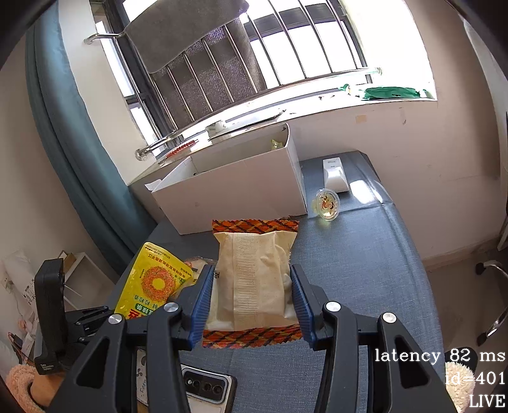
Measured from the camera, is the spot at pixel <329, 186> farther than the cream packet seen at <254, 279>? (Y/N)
Y
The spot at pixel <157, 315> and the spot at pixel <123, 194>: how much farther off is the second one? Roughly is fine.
about 61 cm
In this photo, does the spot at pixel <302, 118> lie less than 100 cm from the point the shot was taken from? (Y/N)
Y
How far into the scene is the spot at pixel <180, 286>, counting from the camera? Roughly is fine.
about 25 cm
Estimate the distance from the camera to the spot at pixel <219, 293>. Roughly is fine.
about 11 cm
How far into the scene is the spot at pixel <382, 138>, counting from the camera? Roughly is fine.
about 40 cm
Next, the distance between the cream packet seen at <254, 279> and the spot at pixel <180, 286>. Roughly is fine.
about 18 cm
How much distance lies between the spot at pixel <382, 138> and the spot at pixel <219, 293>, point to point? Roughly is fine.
about 54 cm
